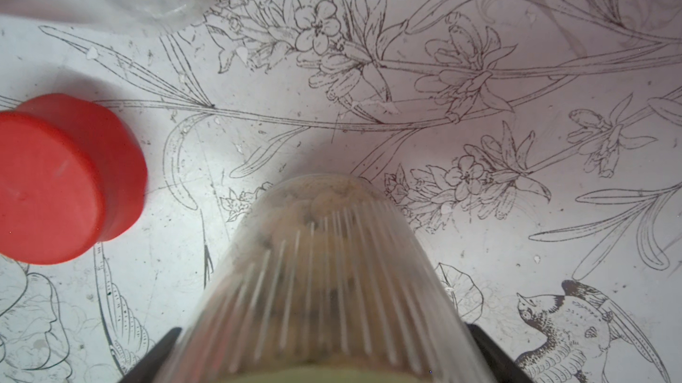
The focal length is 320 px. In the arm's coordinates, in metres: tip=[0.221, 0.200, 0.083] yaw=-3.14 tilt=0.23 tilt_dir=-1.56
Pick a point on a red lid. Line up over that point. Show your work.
Red lid: at (45, 171)
Spot straight below the gripper: (325, 230)
Offset right in the picture ~ -0.116 m
Offset up in the picture ~ 0.037 m
Picture right, in the arm's axes = (cos(yaw), sin(yaw)) = (cos(-3.14), sin(-3.14)) = (-1.000, -0.002)
Picture up, in the arm's axes = (-sin(yaw), cos(yaw)) = (0.002, -1.000)
Move = offset right * picture right + offset up * picture up = -0.116 * (-1.000, -0.002) + 0.037 * (0.002, -1.000) = (0.116, -0.037) m
New position = tip + move = (0.221, 0.200) + (0.116, -0.037) = (0.337, 0.163) m
Length of the move = sqrt(0.116**2 + (-0.037)**2) = 0.122 m
Lined up before moving (within 0.02 m)? 0.122 >= 0.02, so no
